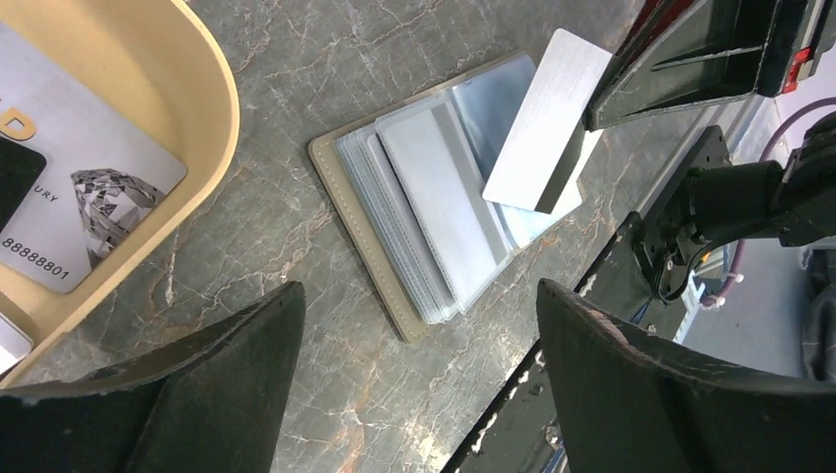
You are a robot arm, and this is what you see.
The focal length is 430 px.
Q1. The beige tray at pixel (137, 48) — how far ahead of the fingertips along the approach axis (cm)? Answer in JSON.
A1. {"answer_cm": 5.5}

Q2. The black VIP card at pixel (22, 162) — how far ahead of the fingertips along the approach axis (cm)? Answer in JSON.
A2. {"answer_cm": 1.2}

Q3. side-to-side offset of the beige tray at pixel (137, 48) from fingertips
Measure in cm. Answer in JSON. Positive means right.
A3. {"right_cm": -9.1}

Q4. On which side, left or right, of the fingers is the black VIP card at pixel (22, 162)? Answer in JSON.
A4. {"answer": "left"}

